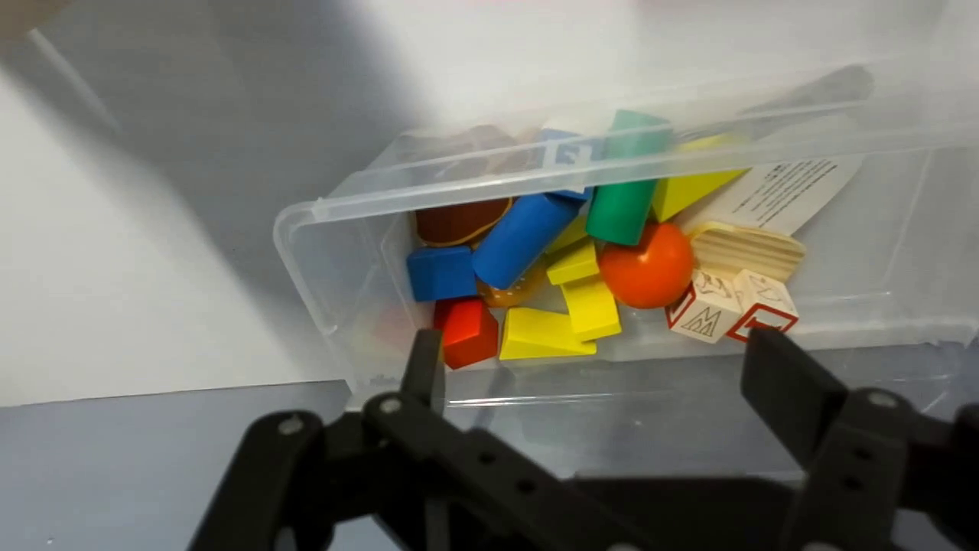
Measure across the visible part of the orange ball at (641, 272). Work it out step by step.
Real size: about 4.9 cm
Edges: (611, 290), (690, 244)
Size in the image = sqrt((690 - 611)^2 + (290 - 244)^2) = 91 px
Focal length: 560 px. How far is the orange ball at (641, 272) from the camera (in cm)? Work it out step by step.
Distance = focal length * real size / size in the image = 560 * 4.9 / 91 = 30.2 cm
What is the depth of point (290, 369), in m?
0.466
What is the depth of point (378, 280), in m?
0.291
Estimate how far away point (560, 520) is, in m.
0.075
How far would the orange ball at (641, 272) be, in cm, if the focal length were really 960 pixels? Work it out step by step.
Distance = focal length * real size / size in the image = 960 * 4.9 / 91 = 51.7 cm
